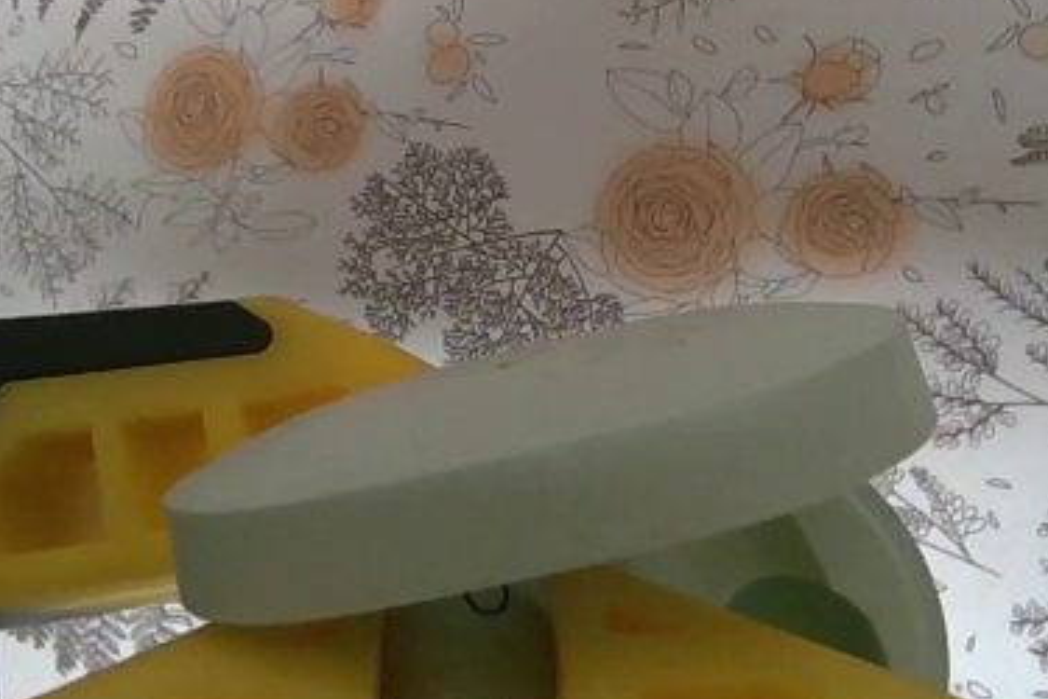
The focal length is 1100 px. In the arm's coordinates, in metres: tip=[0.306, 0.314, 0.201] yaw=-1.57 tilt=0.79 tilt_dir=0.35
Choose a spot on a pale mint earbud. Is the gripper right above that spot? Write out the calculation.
Pale mint earbud: pixel (470, 686)
Spot straight below the gripper: (466, 619)
Error right in the image ≈ 0.003 m
Error up in the image ≈ -0.005 m
Image right, in the arm's axes = (cos(yaw), sin(yaw)) = (cos(-1.57), sin(-1.57)) = (0.001, -1.000)
Image up, in the arm's axes = (-sin(yaw), cos(yaw)) = (1.000, 0.001)
Move = error right × image right + error up × image up = 0.003 × (0.001, -1.000) + (-0.005) × (1.000, 0.001) = (-0.005, -0.003) m
New position = tip + move = (0.306, 0.314) + (-0.005, -0.003) = (0.301, 0.311) m
Distance to move = √((-0.005)² + (-0.003)²) = 0.006 m
Lined up (within 0.02 m)? 0.006 < 0.02, so yes
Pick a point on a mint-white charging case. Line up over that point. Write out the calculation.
Mint-white charging case: pixel (557, 459)
Spot straight below the gripper: (466, 619)
Error right in the image ≈ 0.015 m
Error up in the image ≈ 0.011 m
Image right, in the arm's axes = (cos(yaw), sin(yaw)) = (cos(-1.57), sin(-1.57)) = (0.001, -1.000)
Image up, in the arm's axes = (-sin(yaw), cos(yaw)) = (1.000, 0.001)
Move = error right × image right + error up × image up = 0.015 × (0.001, -1.000) + 0.011 × (1.000, 0.001) = (0.011, -0.015) m
New position = tip + move = (0.306, 0.314) + (0.011, -0.015) = (0.317, 0.299) m
Distance to move = √(0.011² + (-0.015)²) = 0.019 m
Lined up already (within 0.02 m)? 0.019 < 0.02, so yes
